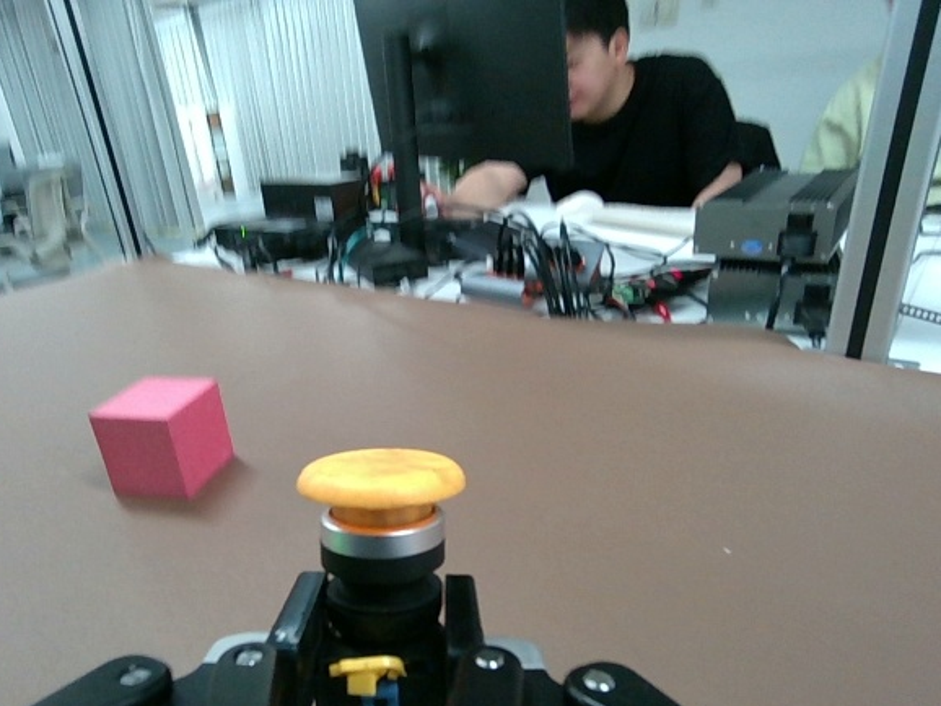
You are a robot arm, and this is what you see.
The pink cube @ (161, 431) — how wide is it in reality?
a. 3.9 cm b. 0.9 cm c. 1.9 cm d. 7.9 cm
d
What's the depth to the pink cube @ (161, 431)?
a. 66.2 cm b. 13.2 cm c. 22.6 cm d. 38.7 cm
d
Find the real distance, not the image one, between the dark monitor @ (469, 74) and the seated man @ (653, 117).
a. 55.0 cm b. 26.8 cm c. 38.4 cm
a
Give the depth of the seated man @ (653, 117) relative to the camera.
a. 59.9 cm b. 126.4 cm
b
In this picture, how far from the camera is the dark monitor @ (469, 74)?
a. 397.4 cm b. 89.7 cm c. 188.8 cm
b
